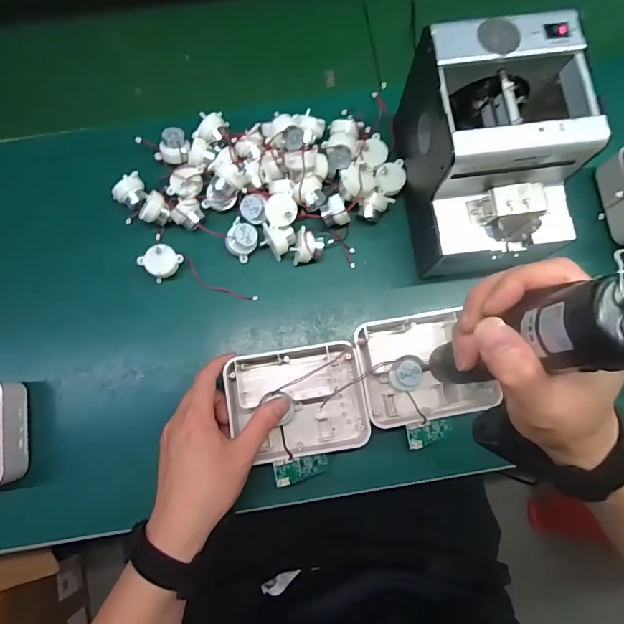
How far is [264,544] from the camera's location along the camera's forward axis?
1.392ft

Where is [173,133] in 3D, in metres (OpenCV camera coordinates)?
(-0.149, -0.191, 0.450)

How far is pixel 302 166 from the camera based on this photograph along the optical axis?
1.385 ft

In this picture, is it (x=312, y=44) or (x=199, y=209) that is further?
(x=312, y=44)

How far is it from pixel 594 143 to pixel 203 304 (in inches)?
15.05

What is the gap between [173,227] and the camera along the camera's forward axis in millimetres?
459

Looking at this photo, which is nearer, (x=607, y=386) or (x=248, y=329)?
(x=607, y=386)

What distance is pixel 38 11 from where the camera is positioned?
2.027 ft

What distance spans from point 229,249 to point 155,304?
10.3cm

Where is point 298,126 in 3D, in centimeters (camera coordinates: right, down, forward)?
(-1.4, -19.7, 44.6)

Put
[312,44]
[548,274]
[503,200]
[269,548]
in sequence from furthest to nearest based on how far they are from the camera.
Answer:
[312,44] → [269,548] → [503,200] → [548,274]

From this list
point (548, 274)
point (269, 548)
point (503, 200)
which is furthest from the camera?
point (269, 548)

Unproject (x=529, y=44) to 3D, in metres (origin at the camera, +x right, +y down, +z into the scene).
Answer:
(0.175, -0.215, 0.336)

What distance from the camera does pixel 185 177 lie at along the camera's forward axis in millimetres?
442

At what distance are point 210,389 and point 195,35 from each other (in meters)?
0.682

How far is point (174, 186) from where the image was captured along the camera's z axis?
44.5cm

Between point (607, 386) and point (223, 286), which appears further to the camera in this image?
point (223, 286)

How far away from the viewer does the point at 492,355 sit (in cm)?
20.5

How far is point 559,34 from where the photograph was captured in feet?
1.112

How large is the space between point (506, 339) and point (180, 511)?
0.888 feet

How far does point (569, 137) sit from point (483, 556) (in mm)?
426

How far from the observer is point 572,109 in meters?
0.352

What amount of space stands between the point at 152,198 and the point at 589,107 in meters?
0.403
